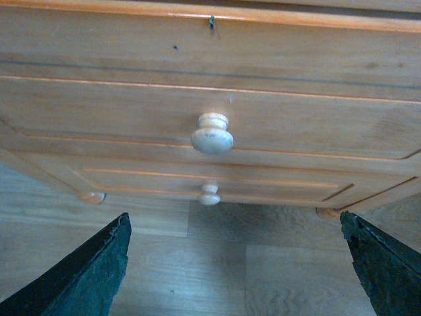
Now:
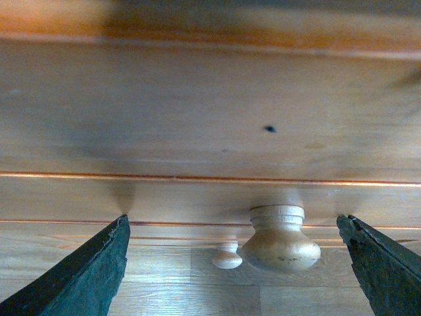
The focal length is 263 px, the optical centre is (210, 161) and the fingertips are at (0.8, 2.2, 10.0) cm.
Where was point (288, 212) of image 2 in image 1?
[215, 116]
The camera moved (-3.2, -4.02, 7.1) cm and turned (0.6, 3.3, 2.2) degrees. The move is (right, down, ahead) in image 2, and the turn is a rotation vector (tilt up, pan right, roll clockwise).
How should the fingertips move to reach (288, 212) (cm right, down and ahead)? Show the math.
In image 1: (215, 116)
Lens distortion: small
Without the rotation = (215, 116) rotated by (-0.6, -3.3, -2.2) degrees = (198, 119)
Shift in y = 119 - 212 = -93 px
Pixels from centre = 119 - 161 = -42 px
Depth = (focal length * move down - pixels from centre * move ahead) / shift = (263 * (-4.02) - (-42) * 7.1) / (-93) = (-1057.26 - (-298.2)) / (-93) = -759.06 / (-93) = 8.2 cm
Right of the camera = (x - centre x) * depth / focal length = (288 - 210) * 8.2 / 263 = 2.4 cm
Down from the camera = (y - centre y) * depth / focal length = (212 - 161) * 8.2 / 263 = 1.6 cm
From the fingertips = (right, down, depth) - fingertips = (2.4, 1.6, 8.2) - (0.8, 2.2, 10.0) = (1.6, -0.6, -1.8) cm
Between the fingers? maybe
